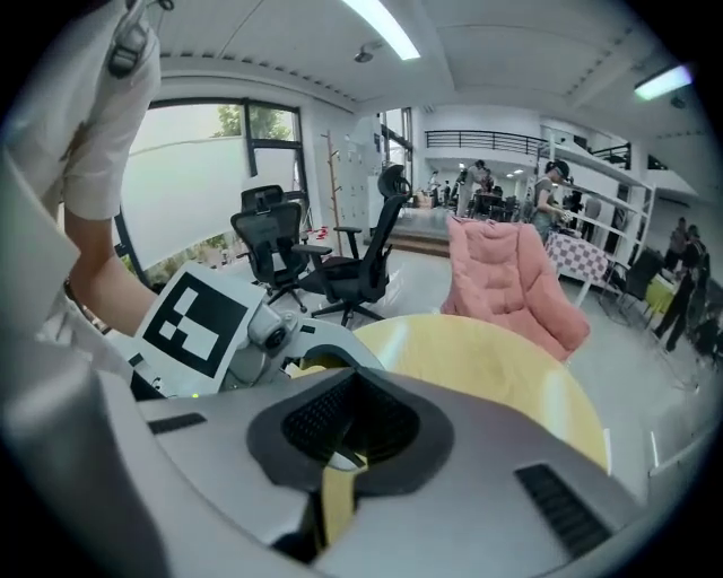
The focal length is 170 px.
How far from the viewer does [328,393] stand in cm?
7.9

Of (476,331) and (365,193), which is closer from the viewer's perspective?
(476,331)

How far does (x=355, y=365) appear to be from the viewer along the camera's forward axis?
0.15 metres

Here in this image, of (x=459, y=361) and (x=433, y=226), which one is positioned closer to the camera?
(x=459, y=361)

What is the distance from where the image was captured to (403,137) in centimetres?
431.9

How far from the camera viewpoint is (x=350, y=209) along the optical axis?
108.50 inches

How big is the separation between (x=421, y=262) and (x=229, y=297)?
104.38 inches

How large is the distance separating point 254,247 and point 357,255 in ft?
2.92

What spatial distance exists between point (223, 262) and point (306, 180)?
190.4 centimetres

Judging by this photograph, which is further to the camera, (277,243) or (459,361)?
(277,243)

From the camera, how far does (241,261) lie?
2074 millimetres

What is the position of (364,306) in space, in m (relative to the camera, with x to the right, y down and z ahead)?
(0.044, 0.217, 1.683)

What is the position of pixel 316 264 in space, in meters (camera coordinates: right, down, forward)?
(-0.261, -0.122, 1.008)

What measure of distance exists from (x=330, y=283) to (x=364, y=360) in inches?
38.86

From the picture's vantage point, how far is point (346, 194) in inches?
101.04

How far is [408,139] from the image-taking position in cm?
444.7

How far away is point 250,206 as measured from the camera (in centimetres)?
101.4

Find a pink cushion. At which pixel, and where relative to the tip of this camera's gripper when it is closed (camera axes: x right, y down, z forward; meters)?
(515, 282), offset (0.908, -0.065, 0.671)
